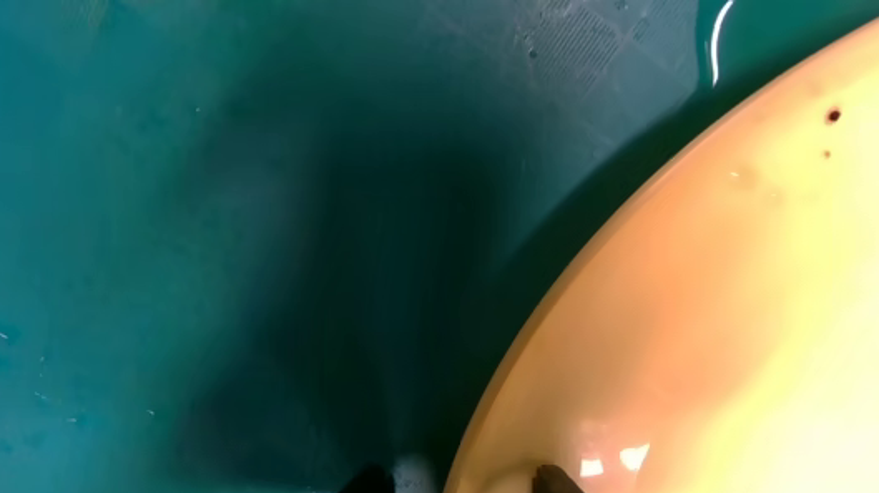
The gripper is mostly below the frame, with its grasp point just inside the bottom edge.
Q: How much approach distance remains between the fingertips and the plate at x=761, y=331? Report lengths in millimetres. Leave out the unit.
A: 8
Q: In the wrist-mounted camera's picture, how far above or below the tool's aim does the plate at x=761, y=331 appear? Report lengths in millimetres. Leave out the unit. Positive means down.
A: -28
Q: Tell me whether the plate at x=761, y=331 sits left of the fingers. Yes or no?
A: No
